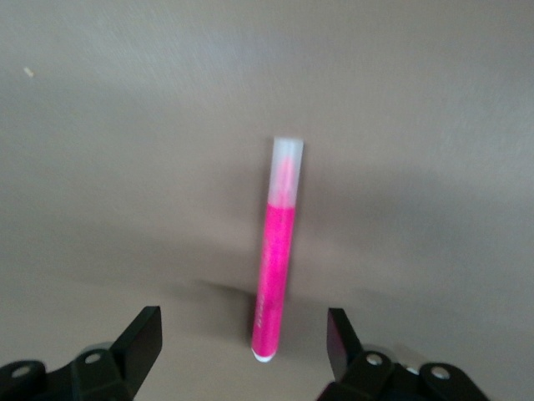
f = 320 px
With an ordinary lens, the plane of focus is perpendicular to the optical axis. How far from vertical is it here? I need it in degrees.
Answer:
Approximately 76°.
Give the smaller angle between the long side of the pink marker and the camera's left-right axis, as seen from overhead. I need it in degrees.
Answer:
Approximately 84°.
